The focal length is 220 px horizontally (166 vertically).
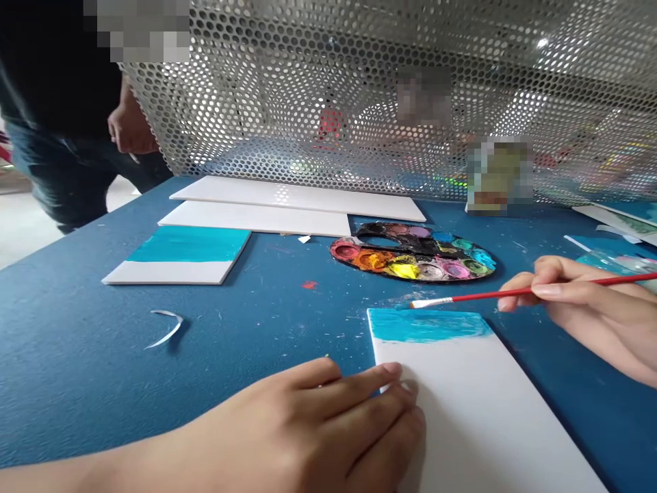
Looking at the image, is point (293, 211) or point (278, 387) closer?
point (278, 387)

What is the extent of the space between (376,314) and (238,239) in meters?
0.195

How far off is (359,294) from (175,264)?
185 millimetres

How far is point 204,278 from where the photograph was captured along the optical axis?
216mm

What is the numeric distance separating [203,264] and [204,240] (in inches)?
2.16

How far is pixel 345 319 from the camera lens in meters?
0.192

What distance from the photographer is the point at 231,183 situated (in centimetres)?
42.0

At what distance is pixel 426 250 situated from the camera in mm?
286

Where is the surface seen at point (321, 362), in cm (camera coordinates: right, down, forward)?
(-0.4, 8.3, 12.0)

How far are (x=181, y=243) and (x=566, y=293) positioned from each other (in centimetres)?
34.4

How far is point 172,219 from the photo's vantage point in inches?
11.83

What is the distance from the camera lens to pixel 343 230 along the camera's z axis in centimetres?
31.4

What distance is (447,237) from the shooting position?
32.2 centimetres

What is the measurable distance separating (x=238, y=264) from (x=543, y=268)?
10.67 inches

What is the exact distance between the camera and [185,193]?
0.365 meters

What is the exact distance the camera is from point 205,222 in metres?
0.302

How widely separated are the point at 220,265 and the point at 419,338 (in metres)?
0.205

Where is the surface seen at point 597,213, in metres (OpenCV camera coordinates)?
(0.610, -0.099, 0.456)

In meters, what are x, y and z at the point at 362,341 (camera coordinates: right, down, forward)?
(0.028, 0.101, 0.174)

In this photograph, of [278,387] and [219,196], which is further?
[219,196]
